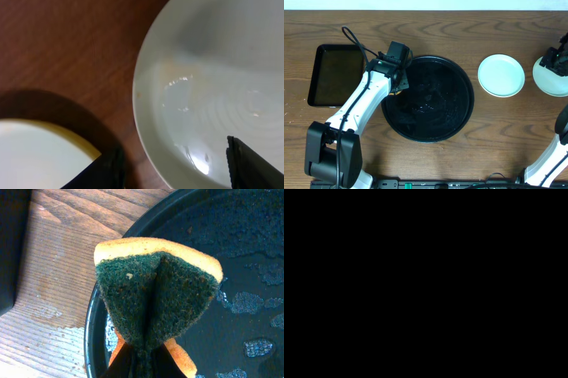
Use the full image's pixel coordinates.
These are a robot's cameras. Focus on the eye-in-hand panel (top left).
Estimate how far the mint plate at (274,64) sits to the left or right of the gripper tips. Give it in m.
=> right: 0.071 meters
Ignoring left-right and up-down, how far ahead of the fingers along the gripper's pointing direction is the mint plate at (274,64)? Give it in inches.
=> ~2.4 inches
